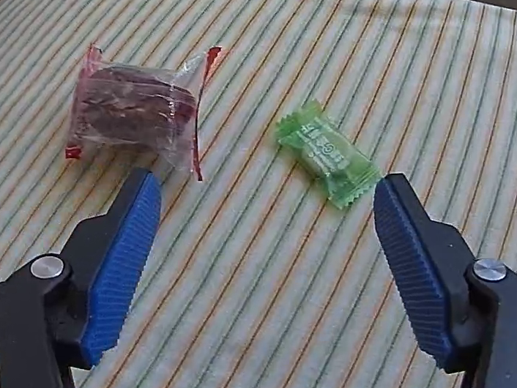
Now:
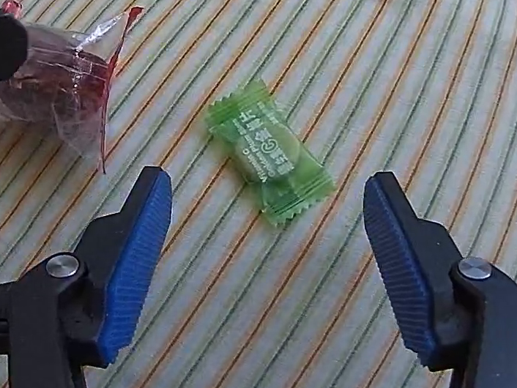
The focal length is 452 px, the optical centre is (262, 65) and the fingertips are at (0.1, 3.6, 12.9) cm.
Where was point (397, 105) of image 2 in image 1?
[422, 110]
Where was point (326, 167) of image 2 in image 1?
[373, 161]
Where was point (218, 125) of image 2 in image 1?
[285, 137]
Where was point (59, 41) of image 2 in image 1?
[152, 77]
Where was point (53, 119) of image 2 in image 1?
[152, 140]
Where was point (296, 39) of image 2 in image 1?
[338, 65]
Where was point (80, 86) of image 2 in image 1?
[175, 112]
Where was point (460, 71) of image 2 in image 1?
[467, 80]
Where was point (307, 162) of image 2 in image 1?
[359, 158]
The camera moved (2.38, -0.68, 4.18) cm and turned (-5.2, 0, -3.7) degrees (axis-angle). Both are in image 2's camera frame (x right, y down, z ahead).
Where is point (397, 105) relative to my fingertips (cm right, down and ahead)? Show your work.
Same point in image 1: (422, 110)
Lens distortion: too large to triangulate
Depth by eye ≈ 15.5 cm
Right of the camera ≈ 4.8 cm
Down from the camera ≈ 1.4 cm
Offset = (right, down, depth) − fingertips = (4.8, 1.4, 15.5) − (0.1, 3.6, 12.9) = (4.7, -2.2, 2.6) cm
Between the fingers? no
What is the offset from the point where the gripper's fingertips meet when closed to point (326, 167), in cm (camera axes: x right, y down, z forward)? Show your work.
Same point in image 1: (373, 161)
Lens distortion: small
With the camera's turn undone = (373, 161) rotated by (5.2, 0, 3.7) degrees = (366, 126)
Disparity in y = 126 − 167 = -41 px
Pixels from centre = 126 − 65 = 61 px
Depth = (focal length × move down − pixels from centre × move ahead) ÷ disparity = (452 × (-0.68) − 61 × 4.18) ÷ (-41) = (-307.36 − 254.98) ÷ (-41) = -562.34 ÷ (-41) = 13.7 cm
Right of the camera = (x − centre x) × depth ÷ focal length = (326 − 262) × 13.7 ÷ 452 = 1.9 cm
Down from the camera = (y − centre y) × depth ÷ focal length = (167 − 65) × 13.7 ÷ 452 = 3.1 cm
Offset = (right, down, depth) − fingertips = (1.9, 3.1, 13.7) − (0.1, 3.6, 12.9) = (1.8, -0.5, 0.8) cm
Between the fingers? maybe
